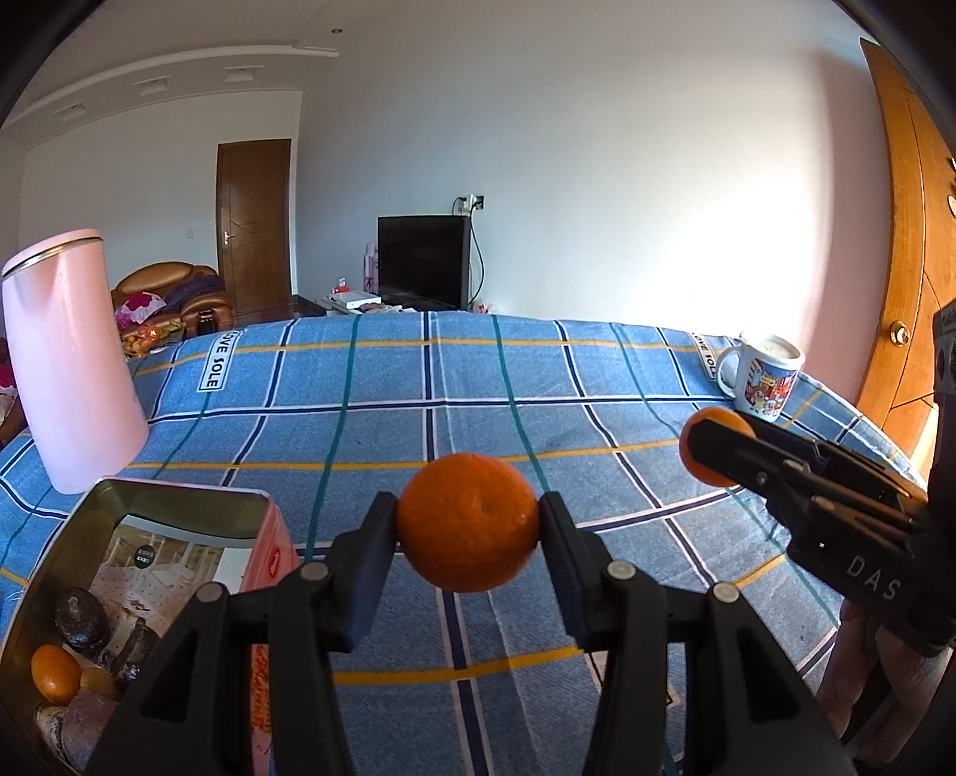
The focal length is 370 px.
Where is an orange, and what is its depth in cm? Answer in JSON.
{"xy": [466, 523], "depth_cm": 9.9}
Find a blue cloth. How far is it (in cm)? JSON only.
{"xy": [479, 683], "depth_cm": 12.7}
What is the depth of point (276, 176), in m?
3.171
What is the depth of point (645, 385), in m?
0.388
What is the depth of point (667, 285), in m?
1.069
